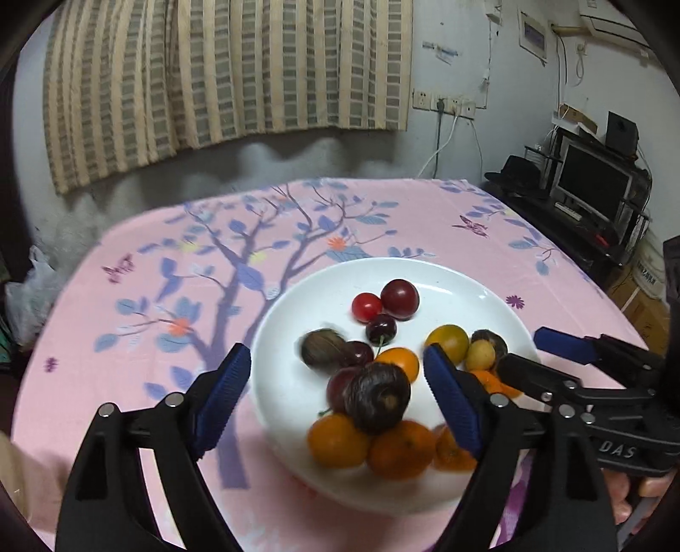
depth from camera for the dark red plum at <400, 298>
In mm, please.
About 243 millimetres

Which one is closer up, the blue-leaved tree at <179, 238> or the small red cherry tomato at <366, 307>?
The small red cherry tomato

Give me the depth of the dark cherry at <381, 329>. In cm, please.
About 22.4 centimetres

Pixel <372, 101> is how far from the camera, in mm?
About 730 millimetres

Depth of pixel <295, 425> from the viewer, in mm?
About 166 millimetres

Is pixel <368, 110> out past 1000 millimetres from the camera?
No

